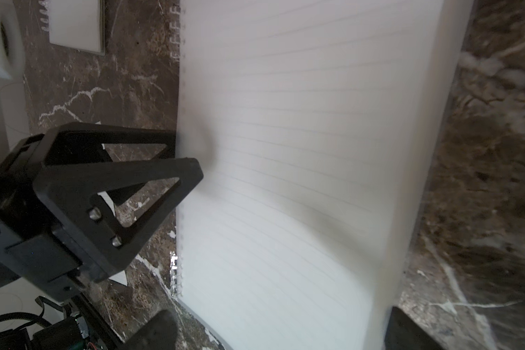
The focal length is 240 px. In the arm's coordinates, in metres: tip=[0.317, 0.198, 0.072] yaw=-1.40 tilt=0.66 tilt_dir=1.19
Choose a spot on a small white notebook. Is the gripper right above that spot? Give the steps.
Small white notebook: pixel (76, 13)
Going straight down, the gripper lands at: (330, 267)
Offset right in the image ~ -0.321 m
Offset up in the image ~ 0.215 m
Image right, in the arm's axes = (cos(yaw), sin(yaw)) = (cos(-1.40), sin(-1.40)) = (0.170, -0.985)
Image up, in the arm's axes = (-sin(yaw), cos(yaw)) = (0.985, 0.170)
Move = offset right * image right + offset up * image up = -0.321 * (0.170, -0.985) + 0.215 * (0.985, 0.170) = (0.157, 0.353) m
Target = tip + move = (0.317, 0.198) + (0.157, 0.353) = (0.474, 0.551) m
Distance to move = sqrt(0.157**2 + 0.353**2) = 0.386 m
Lined up (within 0.02 m)? 0.386 >= 0.02, so no
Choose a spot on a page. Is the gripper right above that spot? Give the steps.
Page: pixel (307, 162)
Going straight down, the gripper lands at: (330, 267)
Offset right in the image ~ -0.015 m
Offset up in the image ~ 0.057 m
Image right, in the arm's axes = (cos(yaw), sin(yaw)) = (cos(-1.40), sin(-1.40)) = (0.170, -0.985)
Image up, in the arm's axes = (-sin(yaw), cos(yaw)) = (0.985, 0.170)
Move = offset right * image right + offset up * image up = -0.015 * (0.170, -0.985) + 0.057 * (0.985, 0.170) = (0.054, 0.024) m
Target = tip + move = (0.317, 0.198) + (0.054, 0.024) = (0.371, 0.222) m
Distance to move = sqrt(0.054**2 + 0.024**2) = 0.059 m
Lined up (within 0.02 m)? 0.059 >= 0.02, so no
